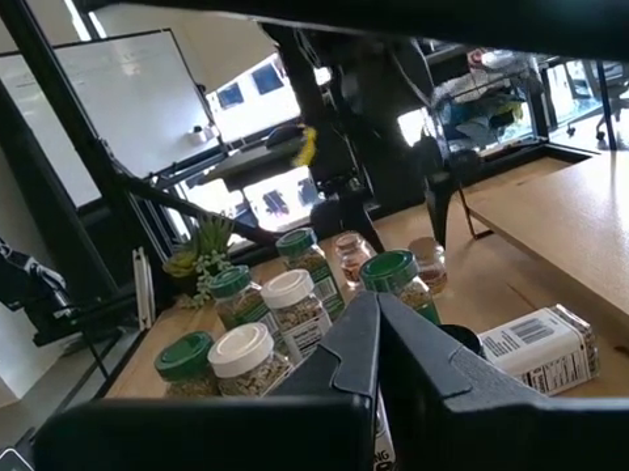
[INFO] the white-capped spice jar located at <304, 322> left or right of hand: left
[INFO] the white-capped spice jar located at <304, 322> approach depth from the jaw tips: 8.3 in
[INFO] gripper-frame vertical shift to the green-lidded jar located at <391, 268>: 3.0 in down
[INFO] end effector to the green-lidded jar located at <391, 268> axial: 7.4 in
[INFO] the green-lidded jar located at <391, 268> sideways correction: 1.2 in right
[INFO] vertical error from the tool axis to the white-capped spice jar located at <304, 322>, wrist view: 5.4 in down
